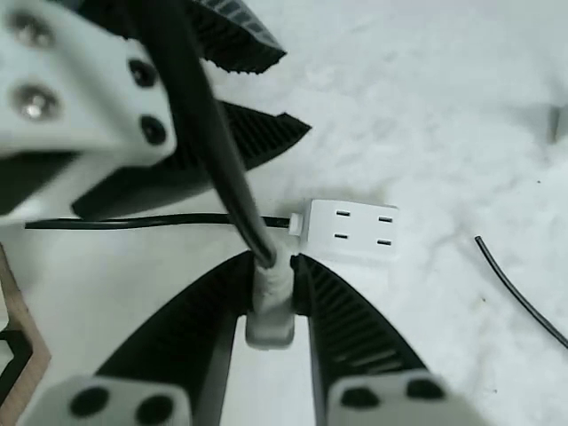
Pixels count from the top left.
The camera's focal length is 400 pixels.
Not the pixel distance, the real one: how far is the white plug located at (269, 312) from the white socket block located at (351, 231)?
4.0 in
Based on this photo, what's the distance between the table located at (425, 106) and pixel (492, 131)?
1.7 in
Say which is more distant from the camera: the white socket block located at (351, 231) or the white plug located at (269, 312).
the white socket block
